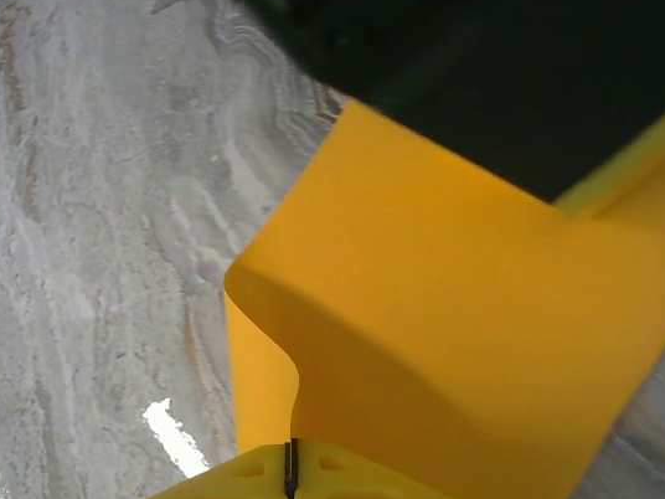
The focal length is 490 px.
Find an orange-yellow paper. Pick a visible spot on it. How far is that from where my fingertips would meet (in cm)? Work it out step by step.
Where the fingertips would meet: at (291, 468), depth ~ 9.3 cm
Orange-yellow paper: at (462, 330), depth ~ 11.2 cm
Forward = object depth - fingertip depth = 11.2 - 9.3 = 1.9 cm
Right of the fingertips ~ 4.0 cm
Down from the fingertips ~ -2.5 cm
Straight-line distance = sqrt(forward**2 + right**2 + down**2) = sqrt(1.9**2 + 4.0**2 + (-2.5)**2) = 5.1 cm
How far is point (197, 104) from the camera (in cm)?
16.2
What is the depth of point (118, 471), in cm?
13.9
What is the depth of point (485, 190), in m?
0.118
